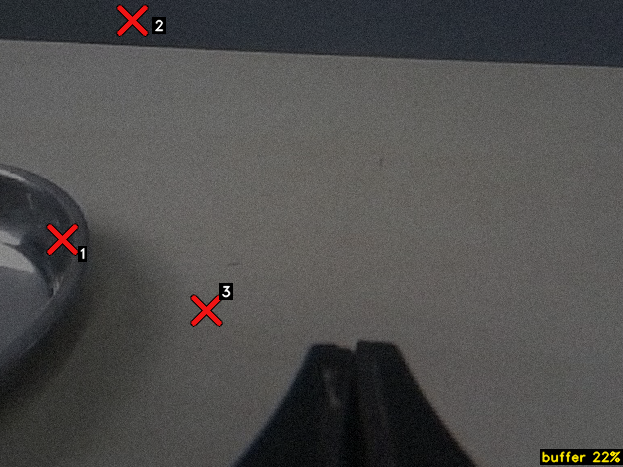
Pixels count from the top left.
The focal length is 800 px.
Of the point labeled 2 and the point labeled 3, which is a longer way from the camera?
The point labeled 2
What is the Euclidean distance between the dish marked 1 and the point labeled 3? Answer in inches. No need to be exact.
3 in
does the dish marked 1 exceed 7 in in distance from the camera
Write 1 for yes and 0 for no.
1
